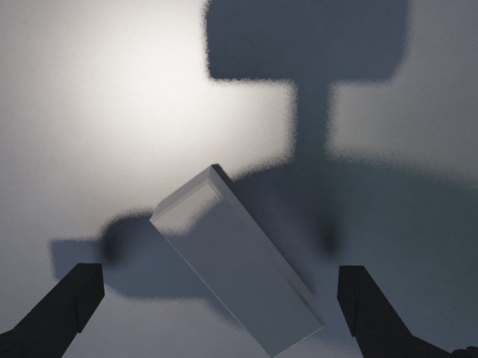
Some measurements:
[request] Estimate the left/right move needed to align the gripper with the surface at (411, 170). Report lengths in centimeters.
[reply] right by 7.1
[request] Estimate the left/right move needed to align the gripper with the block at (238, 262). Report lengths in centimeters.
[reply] right by 0.7
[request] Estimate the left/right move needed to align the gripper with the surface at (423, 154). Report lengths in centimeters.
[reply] right by 7.4
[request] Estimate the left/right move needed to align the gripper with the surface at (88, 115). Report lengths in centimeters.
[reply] left by 4.6
